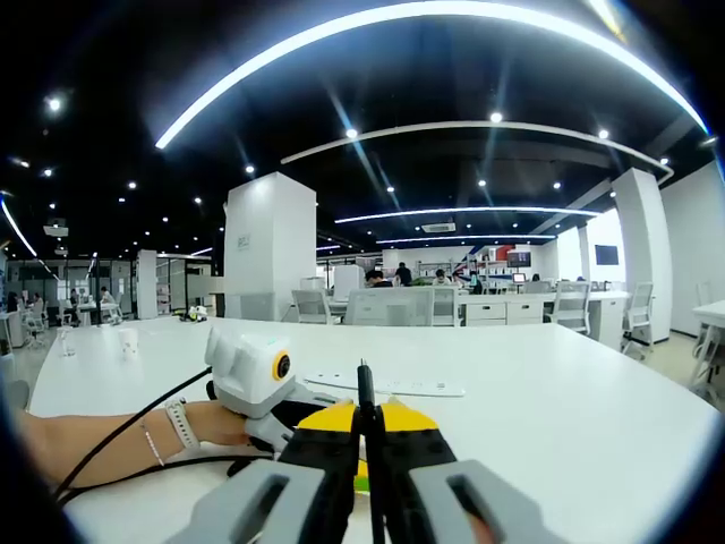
Quick one: depth of the strip at (x=385, y=385)? Answer: ~39.6 cm.
Quick one: depth of the wristband at (x=182, y=423)? Answer: ~14.8 cm.
Quick one: depth of the spot at (x=365, y=164)? Answer: ~343.5 cm.
Quick one: depth of the spot at (x=246, y=457)? Answer: ~18.4 cm.
Quick one: depth of the spot at (x=387, y=133)? Answer: ~227.7 cm.
Quick one: depth of the spot at (x=488, y=251)? Answer: ~487.5 cm.
